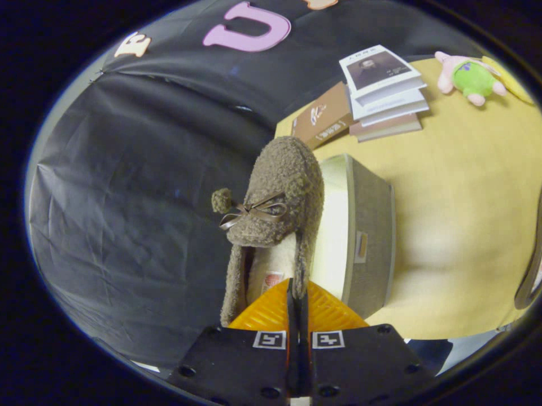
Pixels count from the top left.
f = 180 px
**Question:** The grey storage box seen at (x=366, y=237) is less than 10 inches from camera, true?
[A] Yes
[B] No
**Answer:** [A] Yes

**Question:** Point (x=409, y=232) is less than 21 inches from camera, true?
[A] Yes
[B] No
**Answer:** [A] Yes

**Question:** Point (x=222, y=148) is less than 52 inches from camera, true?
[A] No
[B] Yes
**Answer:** [B] Yes

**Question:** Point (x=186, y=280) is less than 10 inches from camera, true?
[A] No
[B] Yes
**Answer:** [A] No

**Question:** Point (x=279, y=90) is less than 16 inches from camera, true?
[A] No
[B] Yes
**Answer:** [A] No

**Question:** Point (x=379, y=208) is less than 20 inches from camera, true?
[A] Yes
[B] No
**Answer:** [A] Yes

